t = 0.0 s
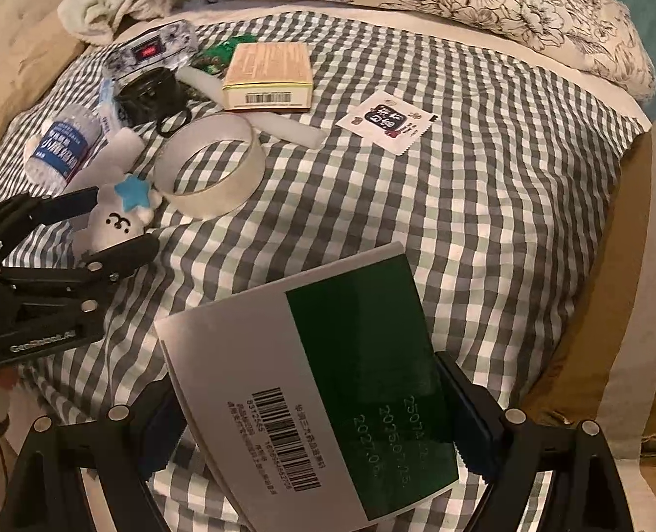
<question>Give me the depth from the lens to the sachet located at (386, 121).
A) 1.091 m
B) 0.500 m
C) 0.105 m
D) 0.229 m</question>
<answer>D</answer>
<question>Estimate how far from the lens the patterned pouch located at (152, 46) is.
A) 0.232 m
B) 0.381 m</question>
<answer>A</answer>
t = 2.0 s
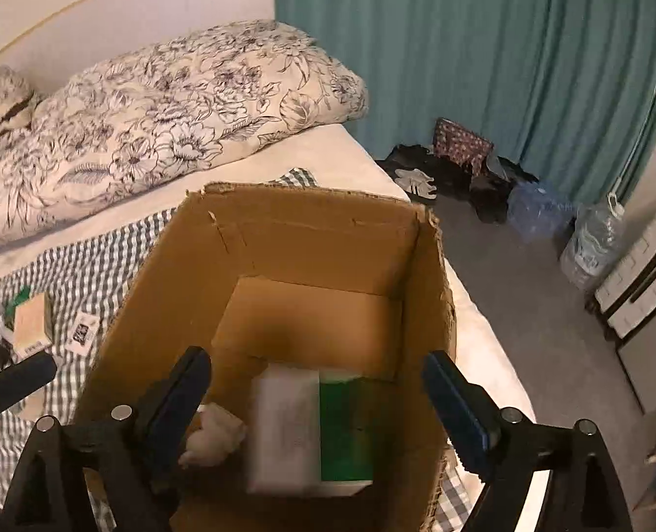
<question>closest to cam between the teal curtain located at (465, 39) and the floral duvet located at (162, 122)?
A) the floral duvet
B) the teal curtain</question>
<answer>A</answer>
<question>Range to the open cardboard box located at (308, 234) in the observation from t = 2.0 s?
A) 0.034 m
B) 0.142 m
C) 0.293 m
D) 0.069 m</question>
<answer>C</answer>
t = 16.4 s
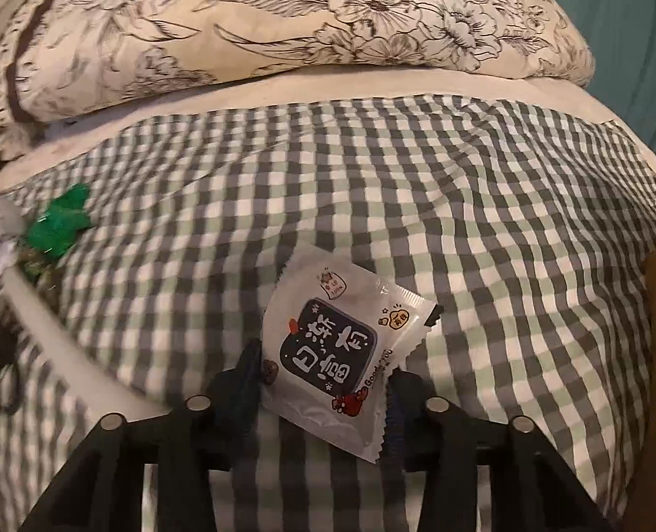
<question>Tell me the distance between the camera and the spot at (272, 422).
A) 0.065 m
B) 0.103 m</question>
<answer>B</answer>
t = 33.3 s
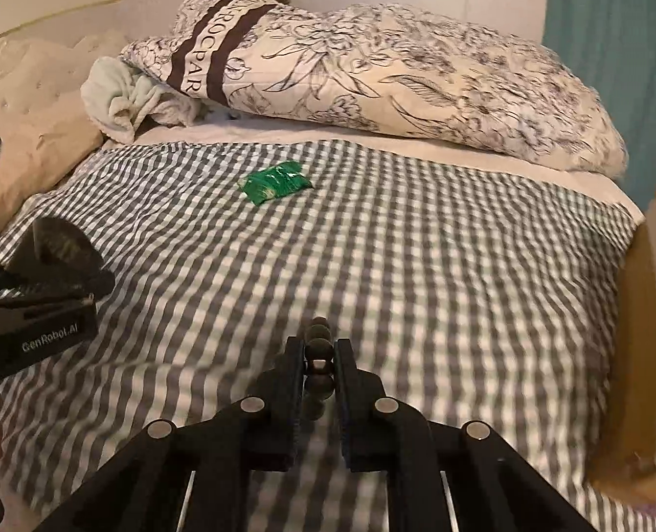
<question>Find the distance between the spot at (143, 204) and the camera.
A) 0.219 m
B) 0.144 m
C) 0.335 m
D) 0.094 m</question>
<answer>C</answer>
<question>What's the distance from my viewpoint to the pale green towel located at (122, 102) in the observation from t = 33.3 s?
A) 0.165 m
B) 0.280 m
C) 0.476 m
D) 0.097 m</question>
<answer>C</answer>
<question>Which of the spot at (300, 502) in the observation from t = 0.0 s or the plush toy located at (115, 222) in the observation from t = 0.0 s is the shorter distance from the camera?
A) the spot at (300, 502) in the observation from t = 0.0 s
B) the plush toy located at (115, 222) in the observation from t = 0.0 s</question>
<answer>A</answer>
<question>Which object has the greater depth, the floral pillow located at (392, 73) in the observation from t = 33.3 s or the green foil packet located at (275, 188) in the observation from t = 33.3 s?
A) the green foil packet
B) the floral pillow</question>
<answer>B</answer>
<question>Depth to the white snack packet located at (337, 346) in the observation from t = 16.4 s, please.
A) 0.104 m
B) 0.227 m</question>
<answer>A</answer>
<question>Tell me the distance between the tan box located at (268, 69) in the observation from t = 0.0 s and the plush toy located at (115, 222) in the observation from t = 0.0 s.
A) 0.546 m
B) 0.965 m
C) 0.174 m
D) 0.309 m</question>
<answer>C</answer>
